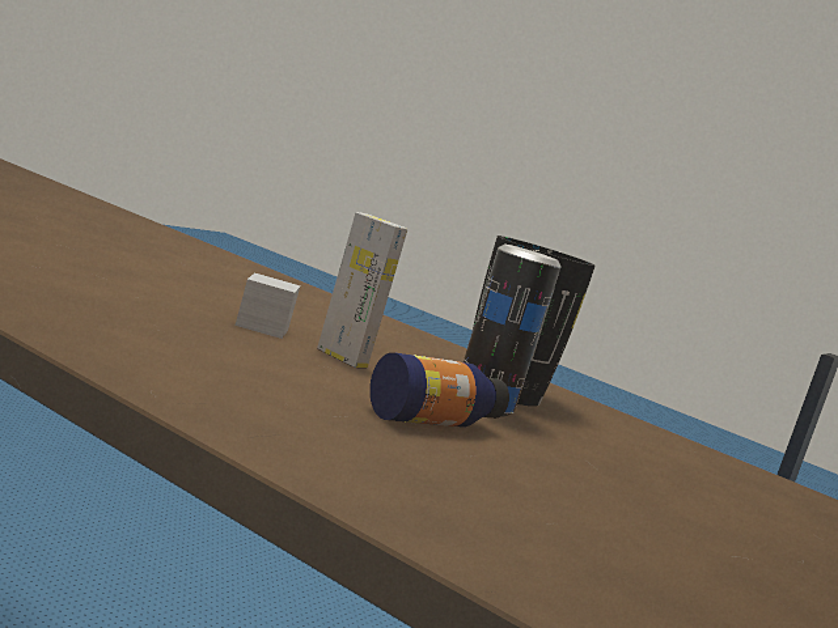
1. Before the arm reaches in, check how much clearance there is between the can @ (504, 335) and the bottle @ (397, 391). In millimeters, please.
about 28 mm
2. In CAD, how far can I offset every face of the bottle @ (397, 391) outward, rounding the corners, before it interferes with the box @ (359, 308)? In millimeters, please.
about 97 mm
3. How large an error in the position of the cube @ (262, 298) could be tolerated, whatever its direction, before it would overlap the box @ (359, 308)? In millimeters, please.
about 31 mm
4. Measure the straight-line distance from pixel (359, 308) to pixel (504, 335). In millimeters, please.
about 125 mm
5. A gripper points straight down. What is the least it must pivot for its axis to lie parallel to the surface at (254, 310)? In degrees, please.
about 0°
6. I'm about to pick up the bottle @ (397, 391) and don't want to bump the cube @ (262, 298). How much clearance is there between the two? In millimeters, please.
about 161 mm
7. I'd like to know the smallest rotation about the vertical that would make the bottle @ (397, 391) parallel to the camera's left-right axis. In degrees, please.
about 34°
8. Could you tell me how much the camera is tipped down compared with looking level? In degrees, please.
about 9°
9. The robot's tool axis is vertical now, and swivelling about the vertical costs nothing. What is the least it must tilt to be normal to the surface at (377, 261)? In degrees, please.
about 89°
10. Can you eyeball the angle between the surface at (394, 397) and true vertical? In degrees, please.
about 0°
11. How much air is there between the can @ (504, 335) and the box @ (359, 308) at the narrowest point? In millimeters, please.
about 76 mm
